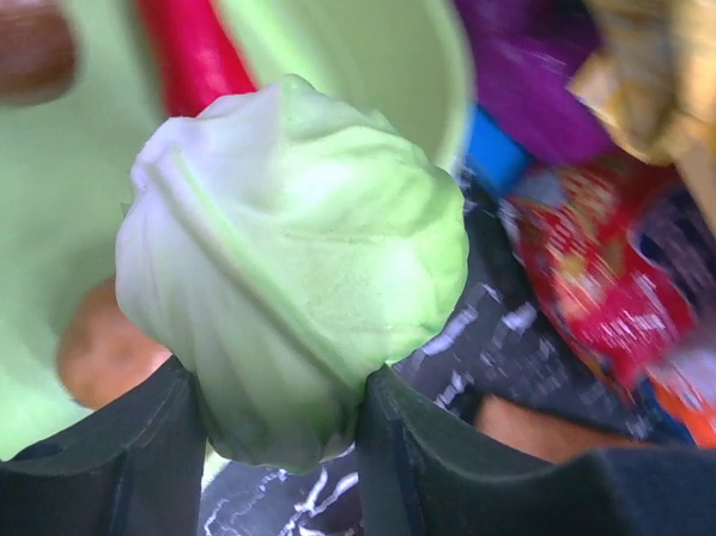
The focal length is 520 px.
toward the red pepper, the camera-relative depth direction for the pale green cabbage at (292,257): farther
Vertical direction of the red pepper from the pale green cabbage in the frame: up
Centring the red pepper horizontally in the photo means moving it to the right.
